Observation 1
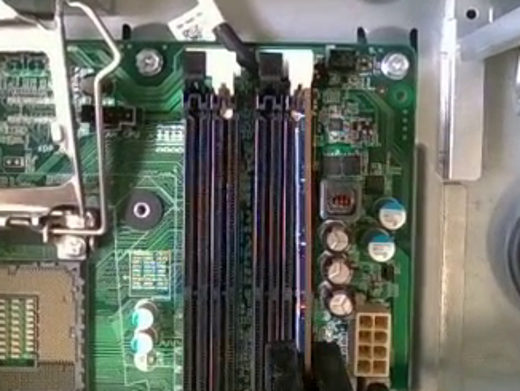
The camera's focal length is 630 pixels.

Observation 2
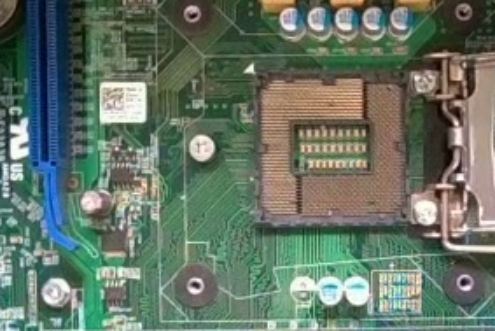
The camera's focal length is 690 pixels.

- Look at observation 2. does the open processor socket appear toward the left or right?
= right
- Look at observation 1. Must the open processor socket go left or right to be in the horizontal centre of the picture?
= right
